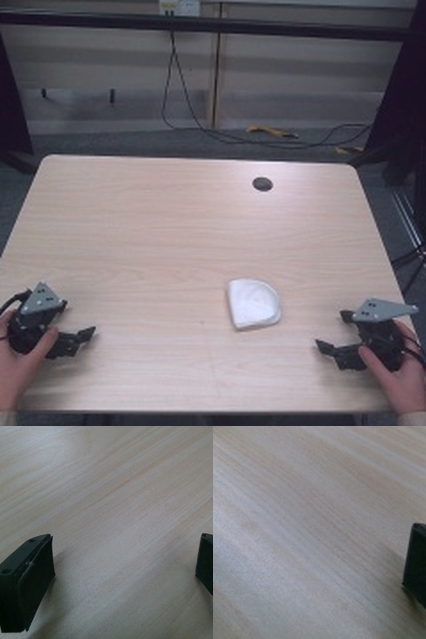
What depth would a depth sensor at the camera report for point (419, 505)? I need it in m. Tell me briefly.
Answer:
0.127 m, roughly.
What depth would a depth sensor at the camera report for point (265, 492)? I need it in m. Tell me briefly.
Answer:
0.120 m, roughly.
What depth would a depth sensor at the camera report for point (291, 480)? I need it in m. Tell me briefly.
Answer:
0.124 m, roughly.
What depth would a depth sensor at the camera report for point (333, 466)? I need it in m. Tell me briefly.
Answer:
0.131 m, roughly.
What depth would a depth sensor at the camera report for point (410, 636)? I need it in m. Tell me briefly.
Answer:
0.101 m, roughly.
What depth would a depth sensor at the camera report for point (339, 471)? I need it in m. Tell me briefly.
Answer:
0.130 m, roughly.
